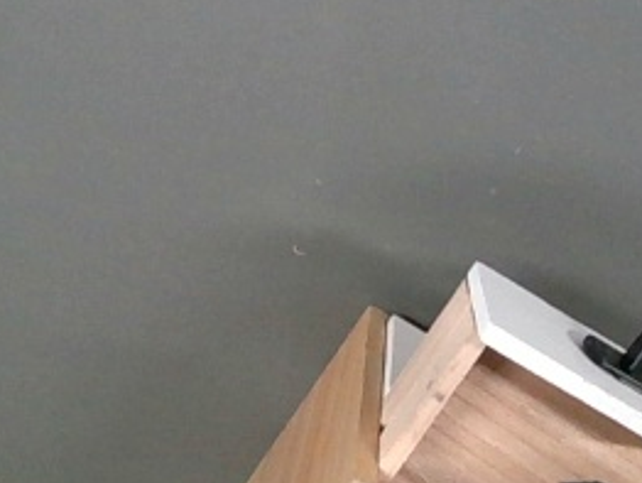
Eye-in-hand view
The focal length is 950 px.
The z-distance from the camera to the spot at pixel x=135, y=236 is 60.0 cm.
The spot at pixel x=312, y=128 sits 56.9 cm from the camera.
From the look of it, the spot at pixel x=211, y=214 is 59.1 cm from the camera.
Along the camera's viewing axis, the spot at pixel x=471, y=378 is 47.0 cm out.
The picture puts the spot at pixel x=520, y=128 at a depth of 55.8 cm.
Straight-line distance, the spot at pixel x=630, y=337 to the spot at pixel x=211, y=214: 27.2 cm.
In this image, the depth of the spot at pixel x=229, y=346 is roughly 61.8 cm.
